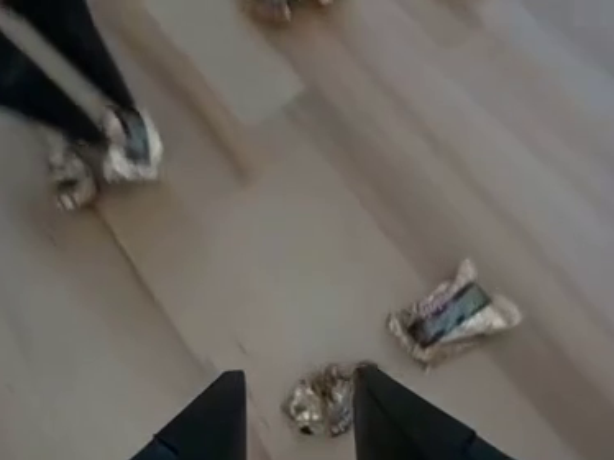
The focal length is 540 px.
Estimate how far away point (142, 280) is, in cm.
28.2
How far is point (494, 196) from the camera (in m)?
0.262
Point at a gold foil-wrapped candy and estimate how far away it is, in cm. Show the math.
Pixel: (460, 314)
Edge pixels: (409, 352), (489, 294)
Apparent size = sqrt((489 - 409)^2 + (352 - 294)^2) = 99 px
True size ≈ 4.4 cm
Distance from the camera = focal length * true size / apparent size = 540 * 4.4 / 99 = 24.0 cm
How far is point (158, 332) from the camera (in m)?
0.273
